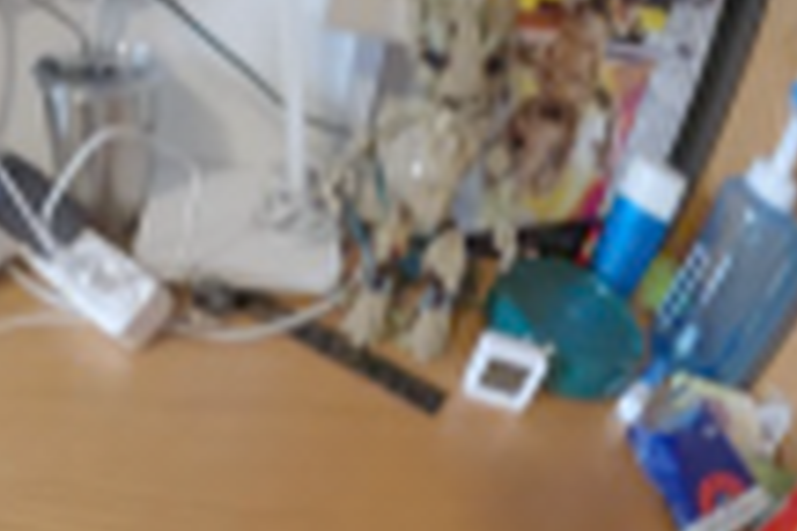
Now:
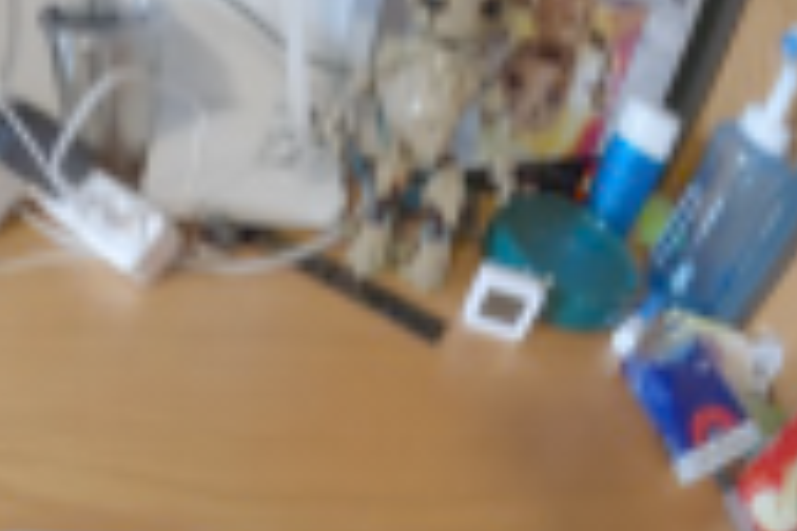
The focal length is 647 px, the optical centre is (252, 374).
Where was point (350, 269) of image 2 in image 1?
[348, 336]
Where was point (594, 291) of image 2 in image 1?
[597, 357]
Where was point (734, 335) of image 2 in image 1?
[741, 398]
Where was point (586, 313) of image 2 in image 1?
[590, 381]
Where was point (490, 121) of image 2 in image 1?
[493, 183]
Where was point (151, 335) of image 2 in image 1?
[139, 402]
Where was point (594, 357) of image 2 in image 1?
[598, 426]
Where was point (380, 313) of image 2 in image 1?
[377, 382]
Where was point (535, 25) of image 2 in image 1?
[538, 83]
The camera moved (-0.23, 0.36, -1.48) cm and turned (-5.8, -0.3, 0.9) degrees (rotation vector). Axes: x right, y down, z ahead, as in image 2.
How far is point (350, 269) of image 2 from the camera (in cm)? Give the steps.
Same point in image 1: (348, 336)
Lens distortion: small
With the camera's turn undone = (348, 336) rotated by (5.8, 0.3, -0.9) degrees = (351, 268)
Disparity in x = 351 - 350 = 1 px, too small to triangulate
Depth ≈ 42.8 cm
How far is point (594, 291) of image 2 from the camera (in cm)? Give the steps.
Same point in image 1: (597, 357)
Lens distortion: too large to triangulate
Depth ≈ 39.3 cm
